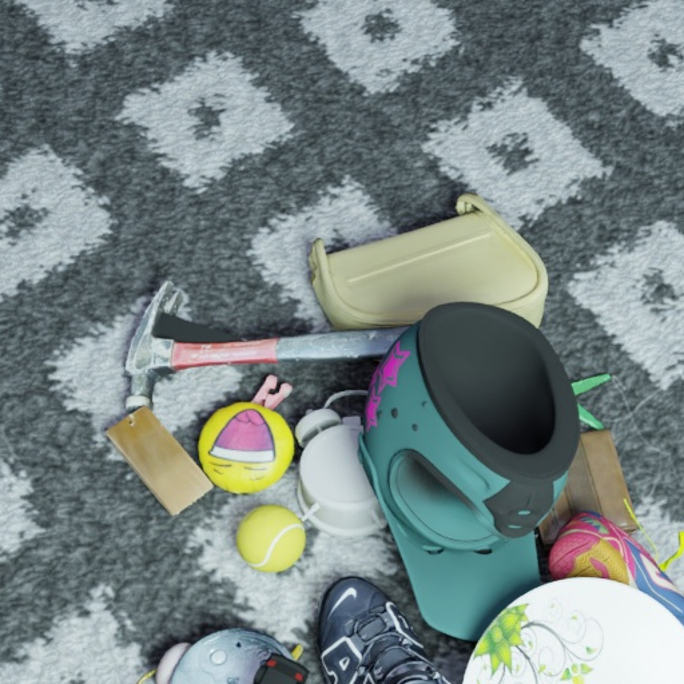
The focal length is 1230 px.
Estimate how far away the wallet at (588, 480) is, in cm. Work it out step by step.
Edge pixels: (610, 431), (544, 543)
Physical span ≈ 13.0 cm
Span in pixels = √((610 − 544)² + (543 − 431)²) = 130 px
Depth = focal length × physical span / span in pixels = 1230 × 13.0 / 130 = 123.0 cm
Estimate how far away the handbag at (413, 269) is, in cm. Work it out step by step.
Edge pixels: (308, 266), (544, 263)
Physical span ≈ 24.9 cm
Span in pixels = √((544 − 308)² + (266 − 263)²) = 236 px
Depth = focal length × physical span / span in pixels = 1230 × 24.9 / 236 = 129.8 cm
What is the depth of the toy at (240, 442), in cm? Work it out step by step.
Edge pixels: (197, 447), (295, 447)
Physical span ≈ 9.7 cm
Span in pixels = 295 − 197 = 98 px
Depth = focal length × physical span / span in pixels = 1230 × 9.7 / 98 = 121.7 cm
